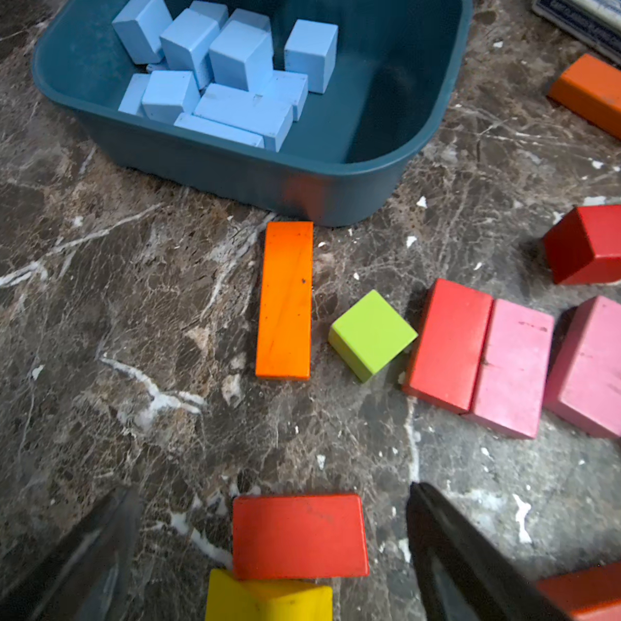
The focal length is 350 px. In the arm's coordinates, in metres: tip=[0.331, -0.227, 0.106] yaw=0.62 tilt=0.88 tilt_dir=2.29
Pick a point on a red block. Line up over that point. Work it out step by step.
Red block: at (300, 534)
Spot straight below the gripper: (288, 480)
Gap right in the picture ≈ 0.005 m
Gap up in the picture ≈ -0.020 m
Picture right, in the arm's axes = (cos(yaw), sin(yaw)) = (cos(0.62), sin(0.62)) = (0.814, 0.581)
Picture up, in the arm's axes = (-sin(yaw), cos(yaw)) = (-0.581, 0.814)
Move = gap right × picture right + gap up × picture up = 0.005 × (0.814, 0.581) + (-0.020) × (-0.581, 0.814) = (0.016, -0.013) m
New position = tip + move = (0.331, -0.227) + (0.016, -0.013) = (0.347, -0.240) m
Distance to move = √(0.016² + (-0.013)²) = 0.021 m
Lined up before the move (within 0.02 m)? 0.021 ≥ 0.02, so no
